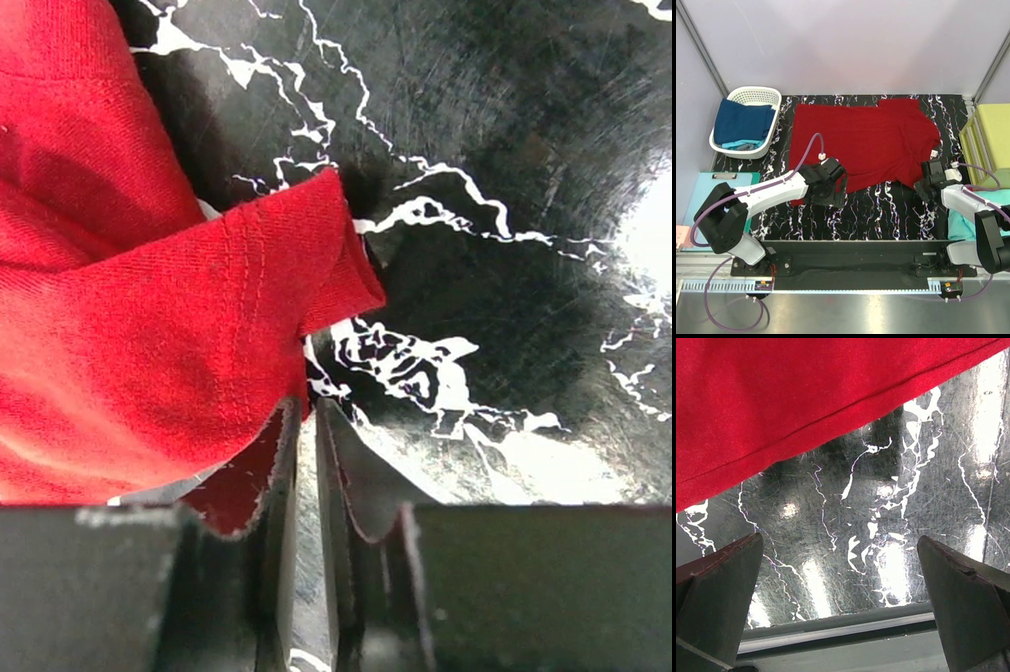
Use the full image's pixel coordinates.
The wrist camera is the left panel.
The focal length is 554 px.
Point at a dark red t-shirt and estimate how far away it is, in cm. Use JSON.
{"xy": [68, 321], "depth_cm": 11.8}
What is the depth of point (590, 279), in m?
0.113
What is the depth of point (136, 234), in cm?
13.1
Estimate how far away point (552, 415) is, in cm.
12.7
